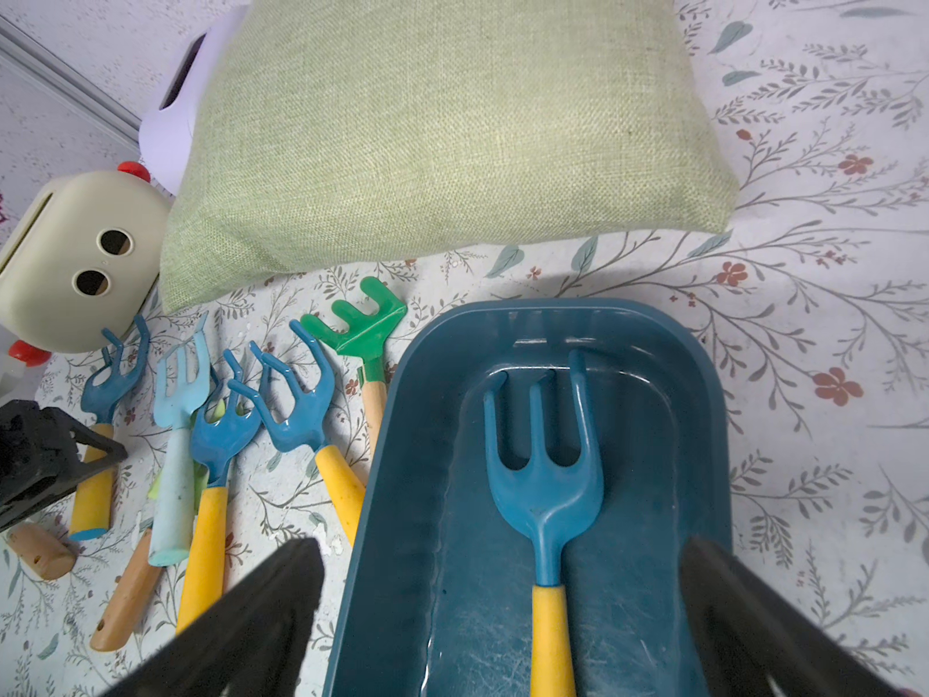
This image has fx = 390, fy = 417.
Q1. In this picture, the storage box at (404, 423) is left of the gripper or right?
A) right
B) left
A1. B

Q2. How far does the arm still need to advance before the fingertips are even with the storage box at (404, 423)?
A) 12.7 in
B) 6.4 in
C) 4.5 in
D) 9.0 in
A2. C

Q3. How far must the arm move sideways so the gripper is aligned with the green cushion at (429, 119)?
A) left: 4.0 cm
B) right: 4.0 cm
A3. A

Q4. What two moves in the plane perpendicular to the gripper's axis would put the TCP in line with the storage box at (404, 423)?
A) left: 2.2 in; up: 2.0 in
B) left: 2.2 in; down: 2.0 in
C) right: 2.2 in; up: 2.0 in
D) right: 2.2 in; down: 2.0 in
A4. B

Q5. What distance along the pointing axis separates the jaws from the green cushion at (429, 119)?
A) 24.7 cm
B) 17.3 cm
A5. B

